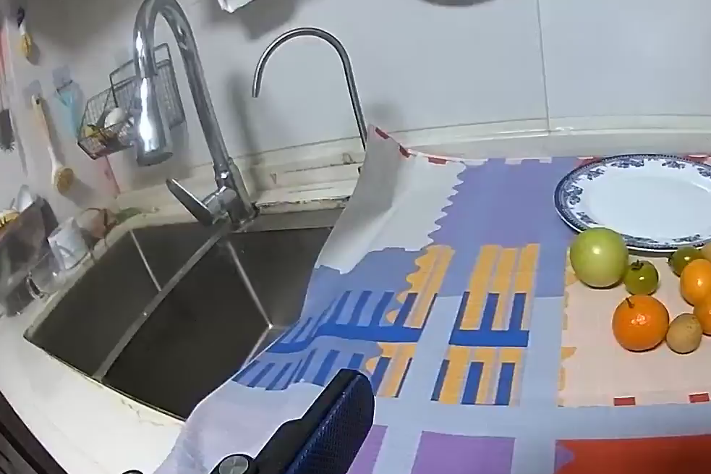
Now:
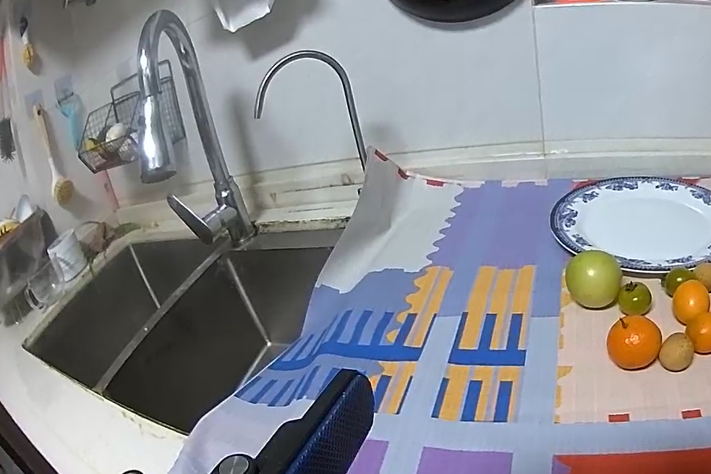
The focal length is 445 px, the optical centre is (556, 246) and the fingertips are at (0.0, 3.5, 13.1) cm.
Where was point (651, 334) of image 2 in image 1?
[658, 315]
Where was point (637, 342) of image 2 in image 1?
[644, 323]
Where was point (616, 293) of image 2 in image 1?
[622, 272]
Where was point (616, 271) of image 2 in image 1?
[622, 250]
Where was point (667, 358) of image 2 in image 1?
[674, 340]
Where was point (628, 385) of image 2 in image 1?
[634, 367]
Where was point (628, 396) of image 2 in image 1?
[634, 378]
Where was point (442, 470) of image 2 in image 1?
[441, 455]
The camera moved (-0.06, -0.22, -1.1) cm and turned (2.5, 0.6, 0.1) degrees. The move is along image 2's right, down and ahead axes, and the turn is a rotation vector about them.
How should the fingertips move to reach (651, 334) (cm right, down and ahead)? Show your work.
Same point in image 1: (658, 315)
Lens distortion: small
Corrected for the turn = (658, 315) rotated by (-2.5, -0.6, -0.1) degrees = (654, 335)
Disparity in x = 654 - 651 = 3 px, too small to triangulate
Estimated depth ≈ 31.5 cm
Right of the camera ≈ 6.9 cm
Down from the camera ≈ 6.4 cm
From the fingertips = (right, down, depth) - fingertips = (6.9, 6.4, 31.5) - (0.0, 3.5, 13.1) = (6.9, 2.9, 18.4) cm
Between the fingers? no
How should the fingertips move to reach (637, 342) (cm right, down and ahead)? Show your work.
Same point in image 1: (644, 323)
Lens distortion: small
Corrected for the turn = (644, 323) rotated by (-2.5, -0.6, -0.1) degrees = (640, 343)
Disparity in x = 640 - 637 = 3 px, too small to triangulate
Estimated depth ≈ 31.2 cm
Right of the camera ≈ 5.8 cm
Down from the camera ≈ 6.9 cm
From the fingertips = (right, down, depth) - fingertips = (5.8, 6.9, 31.2) - (0.0, 3.5, 13.1) = (5.8, 3.4, 18.1) cm
Between the fingers? no
